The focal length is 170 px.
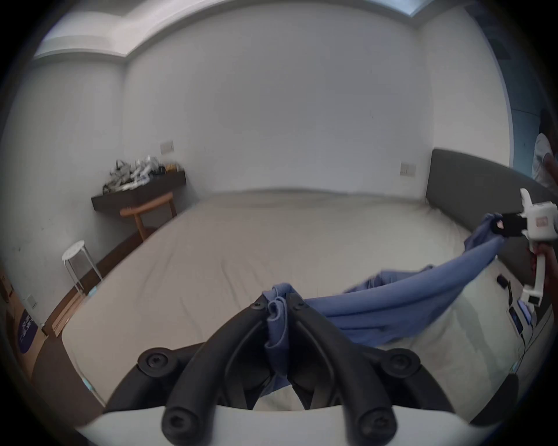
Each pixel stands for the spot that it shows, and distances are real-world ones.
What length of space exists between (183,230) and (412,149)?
1.799m

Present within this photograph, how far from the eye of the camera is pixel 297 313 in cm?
8.0

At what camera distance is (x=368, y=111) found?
0.963 m

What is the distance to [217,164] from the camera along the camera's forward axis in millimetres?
1291

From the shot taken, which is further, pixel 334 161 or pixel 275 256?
pixel 334 161

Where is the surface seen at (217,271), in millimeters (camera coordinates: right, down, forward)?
(-208, 161, 516)

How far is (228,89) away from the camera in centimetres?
99.3

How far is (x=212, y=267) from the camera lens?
1.750 ft

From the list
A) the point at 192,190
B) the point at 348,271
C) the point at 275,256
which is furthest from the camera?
the point at 192,190

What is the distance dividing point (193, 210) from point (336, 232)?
0.924 meters

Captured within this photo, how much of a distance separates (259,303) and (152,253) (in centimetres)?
75.0

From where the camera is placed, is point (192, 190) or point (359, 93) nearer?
point (359, 93)

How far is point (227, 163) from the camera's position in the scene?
1280 millimetres

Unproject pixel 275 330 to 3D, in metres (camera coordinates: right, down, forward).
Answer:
(-0.002, 0.060, 0.080)

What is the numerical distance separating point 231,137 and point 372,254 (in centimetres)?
126.0

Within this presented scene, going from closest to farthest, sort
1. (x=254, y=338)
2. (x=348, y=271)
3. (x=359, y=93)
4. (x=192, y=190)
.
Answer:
(x=254, y=338) → (x=348, y=271) → (x=359, y=93) → (x=192, y=190)

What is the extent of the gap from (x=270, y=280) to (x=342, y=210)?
2.182 ft

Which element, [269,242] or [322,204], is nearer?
[269,242]

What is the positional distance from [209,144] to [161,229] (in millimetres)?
825

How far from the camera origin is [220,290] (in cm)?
44.2

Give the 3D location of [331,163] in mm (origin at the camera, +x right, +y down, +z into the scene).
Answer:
(410, -473, 1196)

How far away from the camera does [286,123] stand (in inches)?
43.14

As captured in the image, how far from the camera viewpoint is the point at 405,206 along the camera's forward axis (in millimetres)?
1005
